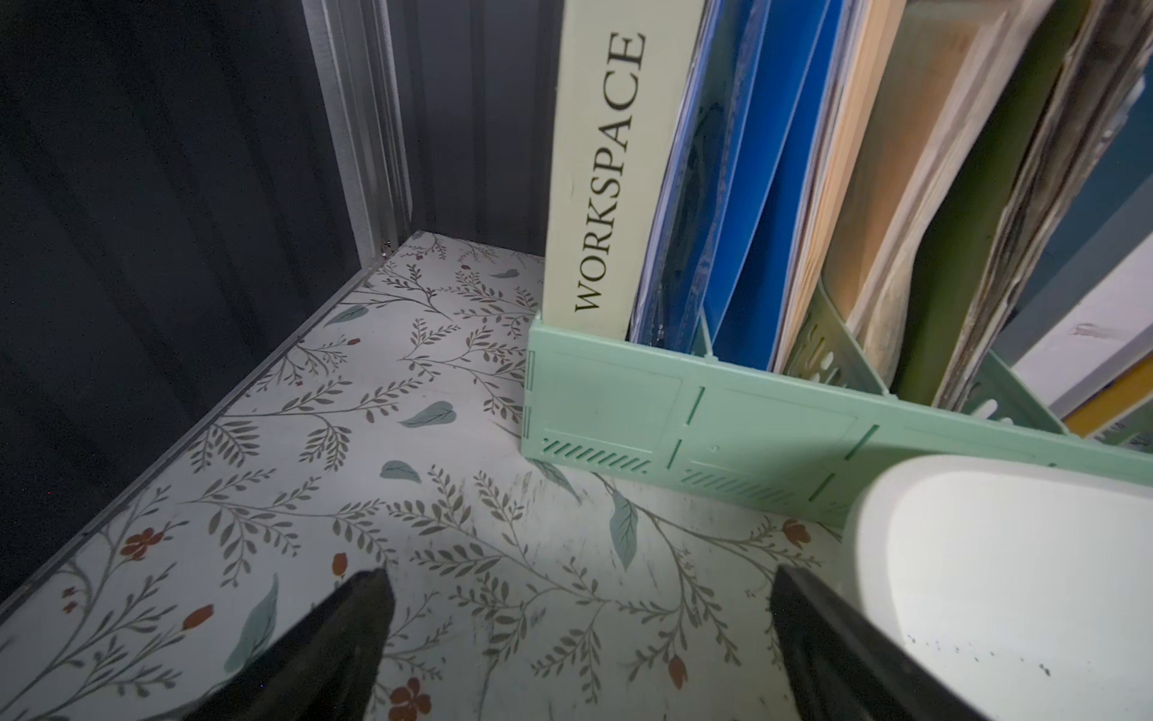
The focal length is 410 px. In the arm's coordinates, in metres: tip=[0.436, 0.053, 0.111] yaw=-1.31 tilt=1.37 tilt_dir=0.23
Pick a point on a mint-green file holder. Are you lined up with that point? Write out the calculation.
Mint-green file holder: at (766, 441)
Spot straight below the gripper: (544, 711)
Offset right in the picture: about 0.100 m
Offset up in the picture: about 0.089 m
Picture right, in the arm's axes = (cos(yaw), sin(yaw)) = (cos(-1.31), sin(-1.31)) = (0.258, -0.966)
Picture up, in the arm's axes = (-sin(yaw), cos(yaw)) = (0.966, 0.258)
Move = offset right * picture right + offset up * picture up = 0.100 * (0.258, -0.966) + 0.089 * (0.966, 0.258) = (0.112, -0.074) m
Target = tip + move = (0.436, 0.053) + (0.112, -0.074) = (0.548, -0.021) m
Length of the move = sqrt(0.112^2 + (-0.074)^2) = 0.134 m
Lined up (within 0.02 m)? 0.134 >= 0.02, so no
